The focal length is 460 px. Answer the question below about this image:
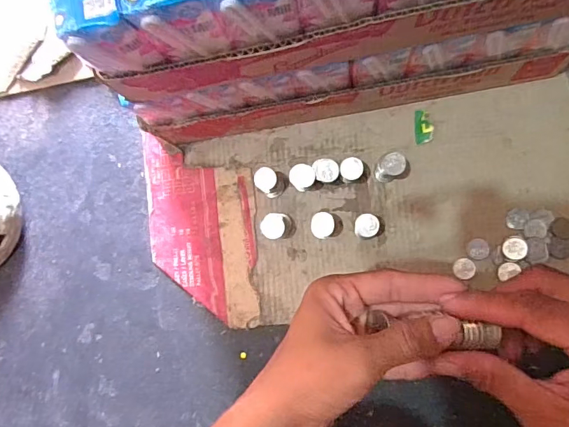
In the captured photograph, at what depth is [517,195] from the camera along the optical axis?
0.464 meters

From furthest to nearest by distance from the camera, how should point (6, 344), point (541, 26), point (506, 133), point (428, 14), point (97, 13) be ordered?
point (6, 344) → point (506, 133) → point (541, 26) → point (428, 14) → point (97, 13)

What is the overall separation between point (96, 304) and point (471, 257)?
16.39 inches

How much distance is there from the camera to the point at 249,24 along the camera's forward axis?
0.296 metres

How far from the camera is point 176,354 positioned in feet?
1.658

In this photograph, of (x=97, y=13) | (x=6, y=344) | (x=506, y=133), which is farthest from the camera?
(x=6, y=344)

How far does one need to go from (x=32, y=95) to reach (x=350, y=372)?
518mm

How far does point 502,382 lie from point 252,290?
29.0cm

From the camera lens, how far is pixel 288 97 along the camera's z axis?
0.444m

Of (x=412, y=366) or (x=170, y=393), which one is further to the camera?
(x=170, y=393)

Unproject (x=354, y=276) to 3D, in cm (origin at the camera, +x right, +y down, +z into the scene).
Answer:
(4.3, 3.9, 28.2)

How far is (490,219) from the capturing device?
0.464 m

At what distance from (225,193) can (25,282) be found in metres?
0.268

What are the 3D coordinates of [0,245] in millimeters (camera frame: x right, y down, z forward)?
(-328, 37, 520)

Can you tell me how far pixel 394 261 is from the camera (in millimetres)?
477

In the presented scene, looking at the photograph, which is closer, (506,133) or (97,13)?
(97,13)

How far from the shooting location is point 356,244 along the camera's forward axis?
0.483m

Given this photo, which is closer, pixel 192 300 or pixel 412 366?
pixel 412 366

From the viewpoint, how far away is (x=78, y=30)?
0.272 metres

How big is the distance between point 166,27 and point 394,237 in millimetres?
304

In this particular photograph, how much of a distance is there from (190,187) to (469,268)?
309 millimetres

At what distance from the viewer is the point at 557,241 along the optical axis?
450 millimetres

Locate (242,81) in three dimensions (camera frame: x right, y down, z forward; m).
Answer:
(-0.036, -0.112, 0.390)
